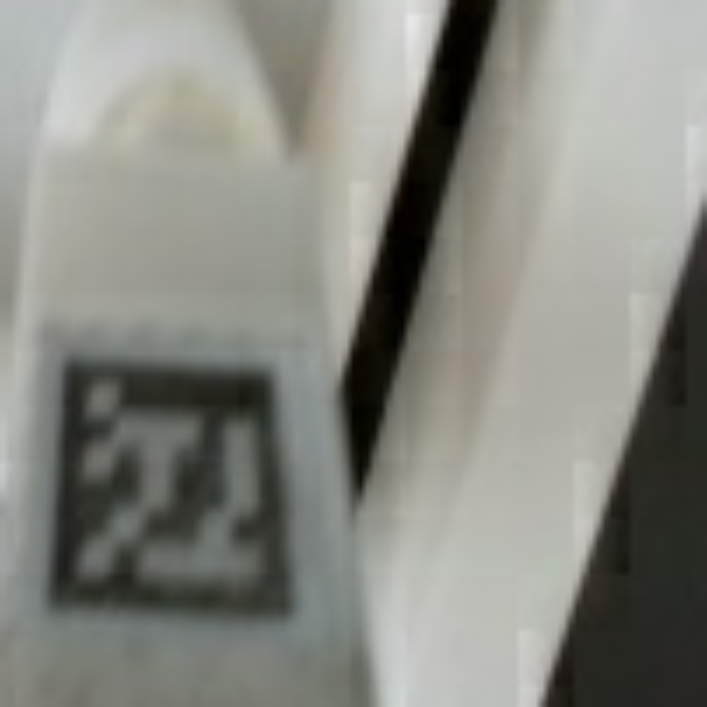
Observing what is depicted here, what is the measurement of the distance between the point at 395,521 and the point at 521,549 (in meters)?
0.02

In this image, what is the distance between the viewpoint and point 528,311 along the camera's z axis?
15.2 centimetres

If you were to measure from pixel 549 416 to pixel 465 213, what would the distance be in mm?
19

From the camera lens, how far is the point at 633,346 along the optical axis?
156mm

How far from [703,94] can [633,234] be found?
13 millimetres

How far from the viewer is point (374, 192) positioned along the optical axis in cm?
14.6

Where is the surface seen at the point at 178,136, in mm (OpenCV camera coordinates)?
(-22, -15, 138)

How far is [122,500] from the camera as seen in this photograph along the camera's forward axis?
0.300ft

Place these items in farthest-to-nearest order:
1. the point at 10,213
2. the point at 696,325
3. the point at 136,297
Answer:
1. the point at 696,325
2. the point at 10,213
3. the point at 136,297

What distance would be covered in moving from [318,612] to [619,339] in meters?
0.08

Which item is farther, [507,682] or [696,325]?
[696,325]

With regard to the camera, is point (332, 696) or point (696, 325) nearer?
point (332, 696)

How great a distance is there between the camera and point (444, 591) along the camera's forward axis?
0.16 metres

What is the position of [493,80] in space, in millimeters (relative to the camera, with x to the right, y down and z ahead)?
(19, -21, 158)

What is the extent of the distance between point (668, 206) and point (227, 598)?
0.279ft

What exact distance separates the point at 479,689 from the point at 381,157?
4.7 centimetres

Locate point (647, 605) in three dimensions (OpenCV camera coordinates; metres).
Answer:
(0.050, 0.025, 0.199)

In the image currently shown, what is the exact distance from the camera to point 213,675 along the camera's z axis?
0.272 feet

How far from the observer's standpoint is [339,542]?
93mm

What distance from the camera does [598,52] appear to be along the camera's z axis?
0.15 m

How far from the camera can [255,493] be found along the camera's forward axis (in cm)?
9.5

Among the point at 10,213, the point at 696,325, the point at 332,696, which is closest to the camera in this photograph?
the point at 332,696
